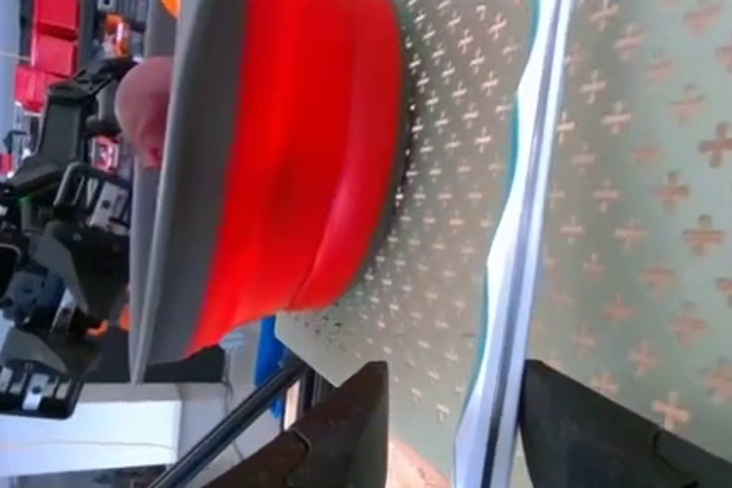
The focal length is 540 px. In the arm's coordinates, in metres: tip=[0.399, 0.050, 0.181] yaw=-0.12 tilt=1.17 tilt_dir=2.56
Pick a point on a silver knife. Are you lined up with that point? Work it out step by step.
Silver knife: at (505, 320)
Going straight down, the gripper lands at: (479, 379)
Offset right in the image ≈ 0.003 m
Offset up in the image ≈ 0.012 m
Image right, in the arm's axes = (cos(yaw), sin(yaw)) = (cos(-0.12), sin(-0.12)) = (0.993, -0.120)
Image up, in the arm's axes = (-sin(yaw), cos(yaw)) = (0.120, 0.993)
Move = offset right × image right + offset up × image up = 0.003 × (0.993, -0.120) + 0.012 × (0.120, 0.993) = (0.004, 0.012) m
Goal = tip + move = (0.399, 0.050) + (0.004, 0.012) = (0.403, 0.062) m
Length of the move = √(0.004² + 0.012²) = 0.013 m
Lined up (within 0.02 m)? 0.013 < 0.02, so yes
